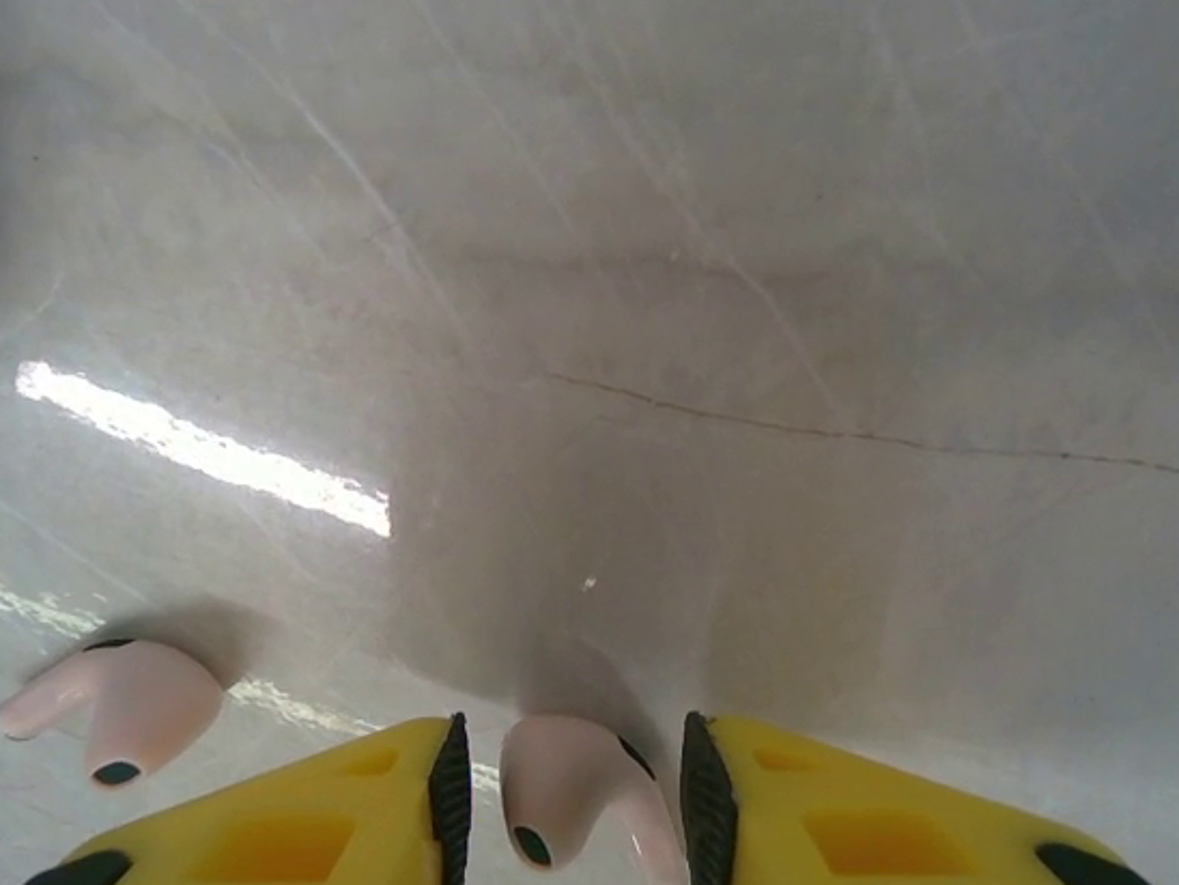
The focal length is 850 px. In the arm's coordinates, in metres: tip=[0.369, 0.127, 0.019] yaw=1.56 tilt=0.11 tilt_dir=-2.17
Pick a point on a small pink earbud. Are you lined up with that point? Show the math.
Small pink earbud: pixel (151, 696)
Where the gripper would land: (573, 758)
Error right in the picture ≈ -0.049 m
Error up in the picture ≈ 0.004 m
Picture right, in the arm's axes = (cos(yaw), sin(yaw)) = (cos(1.56), sin(1.56)) = (0.011, 1.000)
Picture up, in the arm's axes = (-sin(yaw), cos(yaw)) = (-1.000, 0.011)
Move = error right * picture right + error up * picture up = -0.049 * (0.011, 1.000) + 0.004 * (-1.000, 0.011) = (-0.005, -0.049) m
Target = tip + move = (0.369, 0.127) + (-0.005, -0.049) = (0.364, 0.078) m
Length of the move = sqrt((-0.005)^2 + (-0.049)^2) = 0.049 m
Lined up (within 0.02 m)? 0.049 >= 0.02, so no
